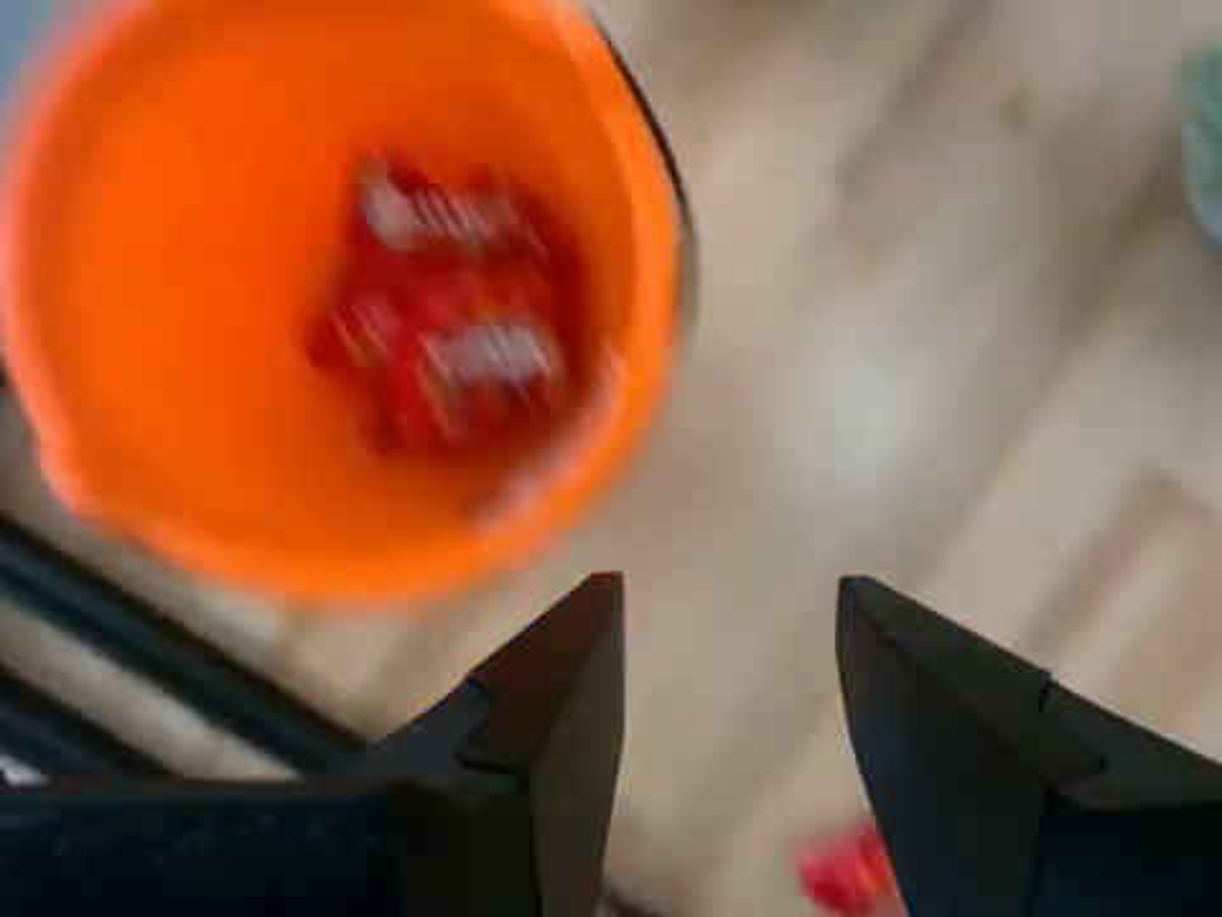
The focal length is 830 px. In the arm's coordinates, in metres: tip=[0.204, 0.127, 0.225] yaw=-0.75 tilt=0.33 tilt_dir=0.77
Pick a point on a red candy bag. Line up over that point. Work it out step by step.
Red candy bag: pixel (439, 334)
Spot straight below the gripper: (677, 504)
Gap right in the image ≈ -0.083 m
Gap up in the image ≈ 0.062 m
Image right, in the arm's axes = (cos(yaw), sin(yaw)) = (cos(-0.75), sin(-0.75)) = (0.732, -0.682)
Image up, in the arm's axes = (-sin(yaw), cos(yaw)) = (0.682, 0.732)
Move = gap right * image right + gap up * image up = -0.083 * (0.732, -0.682) + 0.062 * (0.682, 0.732) = (-0.018, 0.102) m
Target = tip + move = (0.204, 0.127) + (-0.018, 0.102) = (0.186, 0.229) m
Distance to move = sqrt((-0.018)^2 + 0.102^2) = 0.104 m
Lined up before moving (within 0.02 m)? 0.104 >= 0.02, so no
